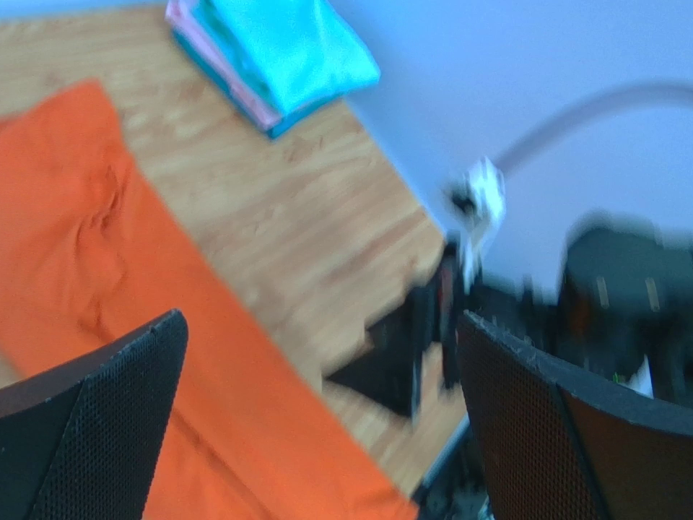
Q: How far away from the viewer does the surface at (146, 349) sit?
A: 4.5 inches
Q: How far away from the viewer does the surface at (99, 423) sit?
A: 3.5 inches
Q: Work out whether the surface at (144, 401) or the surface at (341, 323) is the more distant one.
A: the surface at (341, 323)
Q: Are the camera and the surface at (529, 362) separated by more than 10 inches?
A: no
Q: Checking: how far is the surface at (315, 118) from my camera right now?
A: 27.2 inches
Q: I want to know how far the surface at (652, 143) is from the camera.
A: 23.4 inches
